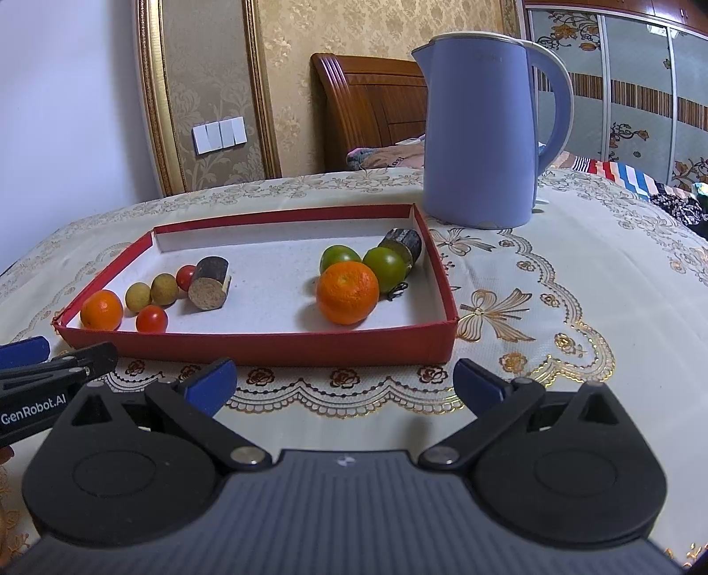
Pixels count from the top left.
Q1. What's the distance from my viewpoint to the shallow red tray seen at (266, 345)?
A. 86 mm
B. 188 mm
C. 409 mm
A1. B

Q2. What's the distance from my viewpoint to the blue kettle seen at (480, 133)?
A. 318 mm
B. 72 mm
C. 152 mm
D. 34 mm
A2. A

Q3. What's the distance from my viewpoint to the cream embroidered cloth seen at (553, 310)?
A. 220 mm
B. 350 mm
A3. A

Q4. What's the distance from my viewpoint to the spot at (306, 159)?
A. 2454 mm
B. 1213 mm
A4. B

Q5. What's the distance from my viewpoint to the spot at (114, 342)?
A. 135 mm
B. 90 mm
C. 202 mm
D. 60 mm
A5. C

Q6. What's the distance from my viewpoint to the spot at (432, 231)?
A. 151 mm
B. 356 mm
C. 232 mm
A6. B

